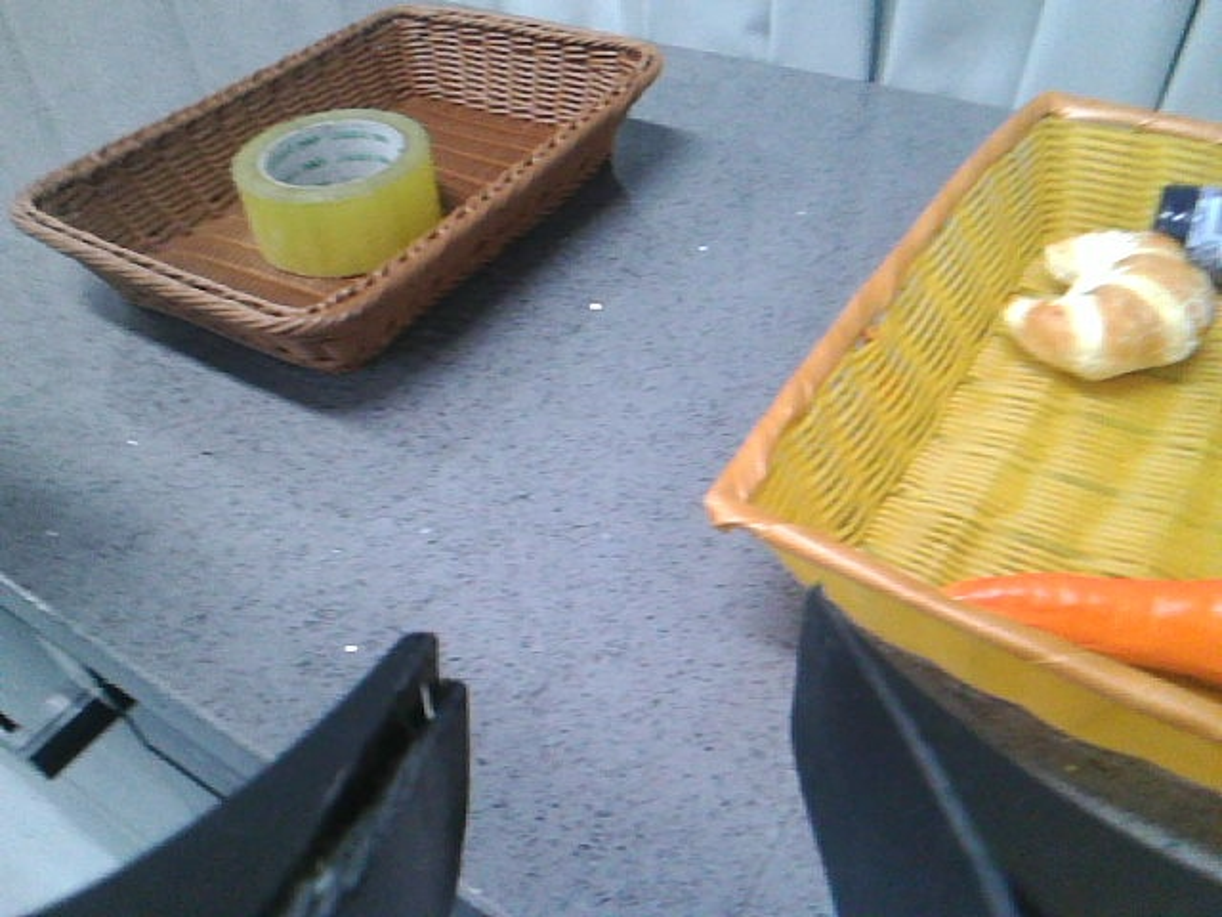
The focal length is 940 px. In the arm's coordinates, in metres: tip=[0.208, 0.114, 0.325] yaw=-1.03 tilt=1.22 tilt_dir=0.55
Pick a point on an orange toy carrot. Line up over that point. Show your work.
Orange toy carrot: at (1148, 621)
Where the gripper would land: below the image
Error right in the image ≈ 0.168 m
Error up in the image ≈ 0.128 m
Image right, in the arm's axes = (cos(yaw), sin(yaw)) = (cos(-1.03), sin(-1.03)) = (0.515, -0.857)
Image up, in the arm's axes = (-sin(yaw), cos(yaw)) = (0.857, 0.515)
Move = error right × image right + error up × image up = 0.168 × (0.515, -0.857) + 0.128 × (0.857, 0.515) = (0.196, -0.078) m
New position = tip + move = (0.208, 0.114) + (0.196, -0.078) = (0.404, 0.036) m
Length of the move = √(0.196² + (-0.078)²) = 0.211 m
Already lined up (within 0.02 m)? 0.211 ≥ 0.02, so no
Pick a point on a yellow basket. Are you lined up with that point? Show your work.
Yellow basket: at (919, 459)
Where the gripper would land: below the image
Error right in the image ≈ 0.127 m
Error up in the image ≈ 0.240 m
Image right, in the arm's axes = (cos(yaw), sin(yaw)) = (cos(-1.03), sin(-1.03)) = (0.515, -0.857)
Image up, in the arm's axes = (-sin(yaw), cos(yaw)) = (0.857, 0.515)
Move = error right × image right + error up × image up = 0.127 × (0.515, -0.857) + 0.240 × (0.857, 0.515) = (0.271, 0.015) m
New position = tip + move = (0.208, 0.114) + (0.271, 0.015) = (0.479, 0.129) m
Length of the move = √(0.271² + 0.015²) = 0.271 m
Lined up (within 0.02 m)? 0.271 ≥ 0.02, so no
